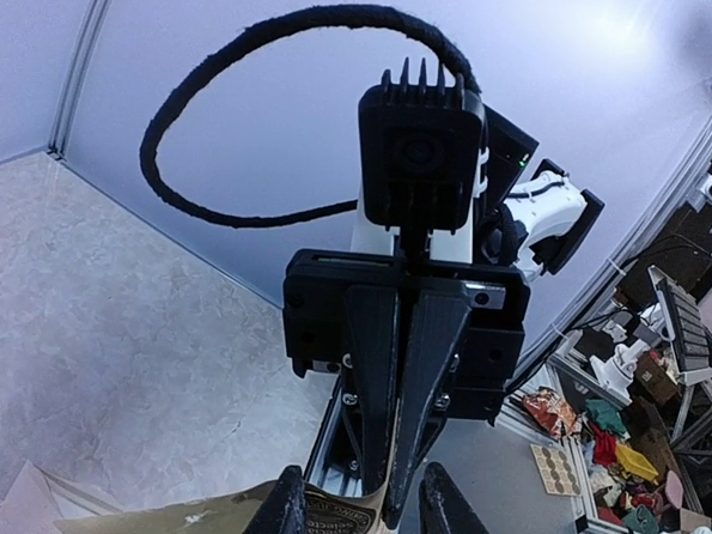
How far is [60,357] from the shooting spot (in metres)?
0.396

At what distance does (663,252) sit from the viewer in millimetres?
566

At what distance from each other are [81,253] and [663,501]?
115.67 inches

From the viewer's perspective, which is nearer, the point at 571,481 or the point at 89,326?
the point at 89,326

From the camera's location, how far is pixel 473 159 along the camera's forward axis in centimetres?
11.6

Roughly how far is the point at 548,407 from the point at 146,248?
81.8cm

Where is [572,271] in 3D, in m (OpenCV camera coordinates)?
(0.363, 0.006, 0.648)

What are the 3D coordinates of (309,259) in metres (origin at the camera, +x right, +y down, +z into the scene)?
(-0.019, -0.003, 0.168)

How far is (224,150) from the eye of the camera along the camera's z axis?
66.4cm

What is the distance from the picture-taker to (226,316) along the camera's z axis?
609 millimetres

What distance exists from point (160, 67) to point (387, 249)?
26.00 inches

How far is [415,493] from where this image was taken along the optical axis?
1.685ft

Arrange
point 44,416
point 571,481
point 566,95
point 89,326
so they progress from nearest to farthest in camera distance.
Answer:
point 44,416
point 89,326
point 566,95
point 571,481

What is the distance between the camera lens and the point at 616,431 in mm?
2384

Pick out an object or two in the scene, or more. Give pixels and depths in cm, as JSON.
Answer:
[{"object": "sheet", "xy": [334, 517], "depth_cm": 10.3}]

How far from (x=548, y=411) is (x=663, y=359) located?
8.358 feet

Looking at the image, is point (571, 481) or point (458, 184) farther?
point (571, 481)

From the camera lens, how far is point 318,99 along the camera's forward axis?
603 mm
